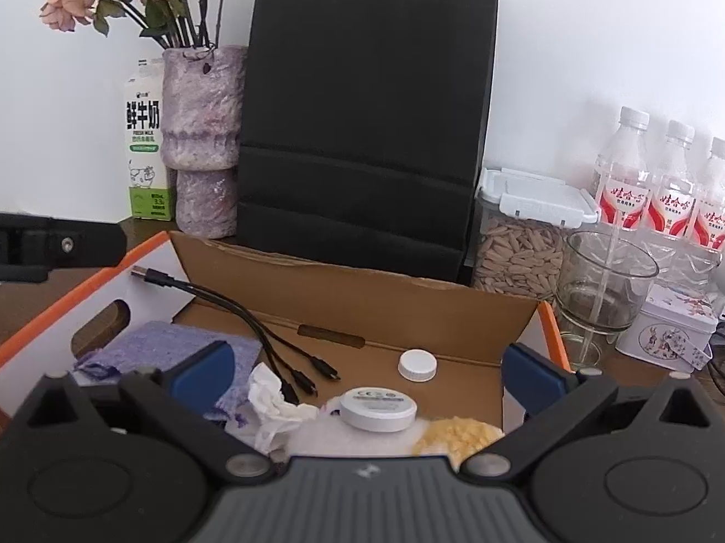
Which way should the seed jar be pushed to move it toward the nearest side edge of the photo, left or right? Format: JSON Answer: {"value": "right"}
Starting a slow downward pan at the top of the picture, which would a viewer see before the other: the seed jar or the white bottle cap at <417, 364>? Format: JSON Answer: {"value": "the seed jar"}
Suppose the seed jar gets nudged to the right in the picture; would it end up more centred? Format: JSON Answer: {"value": "no"}
